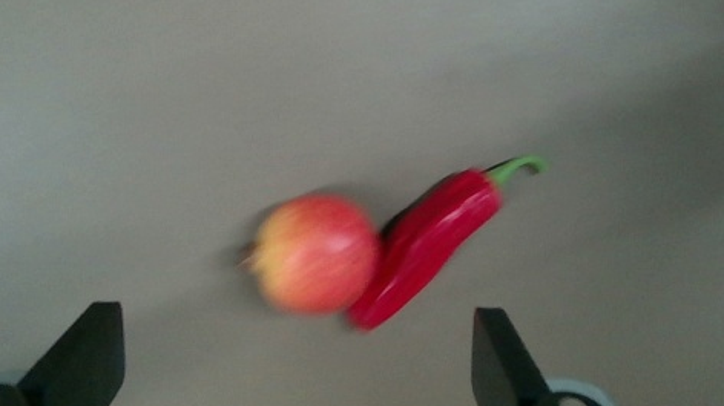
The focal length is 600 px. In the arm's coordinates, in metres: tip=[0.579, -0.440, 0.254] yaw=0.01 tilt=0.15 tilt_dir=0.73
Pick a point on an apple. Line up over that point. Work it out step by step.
Apple: pixel (312, 259)
Where the gripper would land: (282, 222)
Error right in the image ≈ 0.017 m
Error up in the image ≈ -0.020 m
Image right, in the arm's axes = (cos(yaw), sin(yaw)) = (cos(0.01), sin(0.01)) = (1.000, 0.010)
Image up, in the arm's axes = (-sin(yaw), cos(yaw)) = (-0.010, 1.000)
Move = error right × image right + error up × image up = 0.017 × (1.000, 0.010) + (-0.020) × (-0.010, 1.000) = (0.017, -0.020) m
Target = tip + move = (0.579, -0.440) + (0.017, -0.020) = (0.596, -0.460) m
Distance to move = √(0.017² + (-0.020)²) = 0.026 m
Already lined up (within 0.02 m)? 0.026 ≥ 0.02, so no
